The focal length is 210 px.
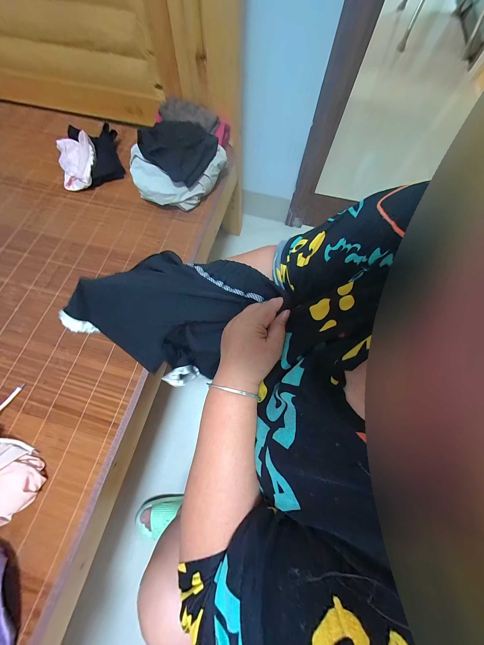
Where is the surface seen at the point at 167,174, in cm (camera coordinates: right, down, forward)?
(-17.6, -34.7, 50.2)

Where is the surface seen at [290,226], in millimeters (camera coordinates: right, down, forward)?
(243, -482, 1074)

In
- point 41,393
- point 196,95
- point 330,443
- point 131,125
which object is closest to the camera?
point 330,443

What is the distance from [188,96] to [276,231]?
0.617m

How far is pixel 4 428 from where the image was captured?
392 mm

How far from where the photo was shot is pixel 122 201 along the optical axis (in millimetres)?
585

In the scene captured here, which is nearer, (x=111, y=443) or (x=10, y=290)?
(x=111, y=443)

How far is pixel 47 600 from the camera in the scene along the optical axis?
0.311 m

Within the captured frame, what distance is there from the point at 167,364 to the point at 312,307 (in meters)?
0.295

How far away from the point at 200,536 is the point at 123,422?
26.3 cm

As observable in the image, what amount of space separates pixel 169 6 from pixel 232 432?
835 mm

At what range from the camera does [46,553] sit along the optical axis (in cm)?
33.2

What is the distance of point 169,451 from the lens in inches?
29.61

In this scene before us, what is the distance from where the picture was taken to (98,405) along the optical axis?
1.305 ft

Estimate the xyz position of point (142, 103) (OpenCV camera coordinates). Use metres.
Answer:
(-0.311, -0.685, 0.667)

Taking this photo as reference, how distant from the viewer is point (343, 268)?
0.747ft

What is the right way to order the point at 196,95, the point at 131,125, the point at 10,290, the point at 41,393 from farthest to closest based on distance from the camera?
the point at 131,125 → the point at 196,95 → the point at 10,290 → the point at 41,393

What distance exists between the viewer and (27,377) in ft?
1.394

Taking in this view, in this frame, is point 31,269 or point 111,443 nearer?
point 111,443

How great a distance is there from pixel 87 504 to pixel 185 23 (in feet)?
3.186

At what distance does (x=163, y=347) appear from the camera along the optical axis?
1.280 feet

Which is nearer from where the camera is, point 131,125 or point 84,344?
point 84,344

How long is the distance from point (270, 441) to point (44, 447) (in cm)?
42.9
